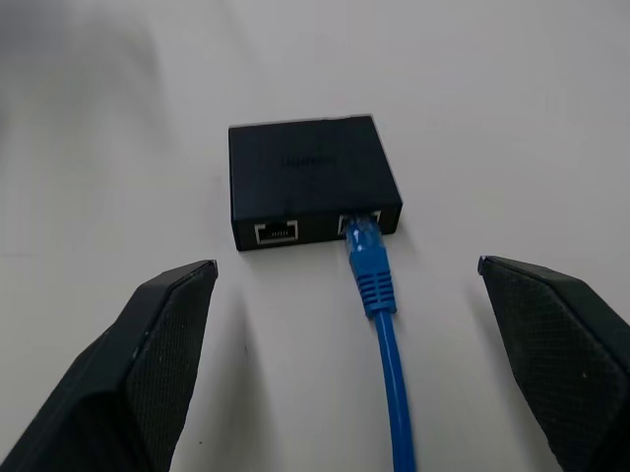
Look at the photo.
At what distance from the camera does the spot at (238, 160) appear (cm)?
Approximately 14 cm
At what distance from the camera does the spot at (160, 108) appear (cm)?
Approximately 19 cm
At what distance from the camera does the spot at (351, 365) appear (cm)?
Approximately 12 cm
